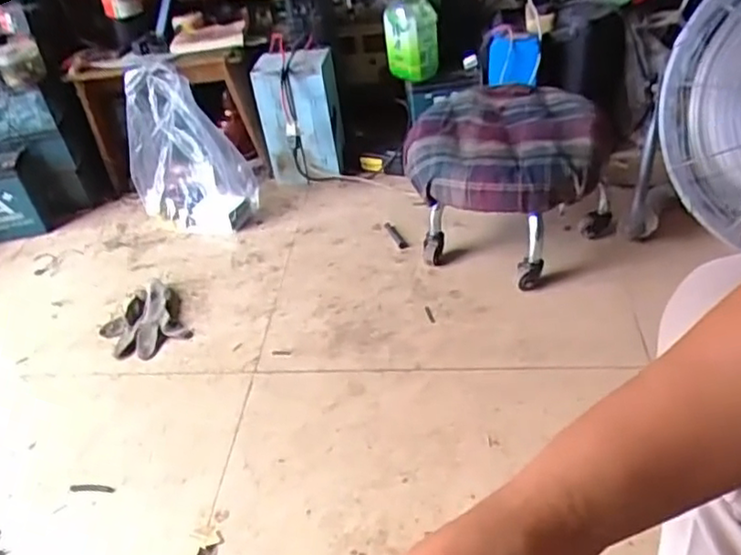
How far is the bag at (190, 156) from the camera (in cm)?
132.1
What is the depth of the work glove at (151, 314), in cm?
114.2
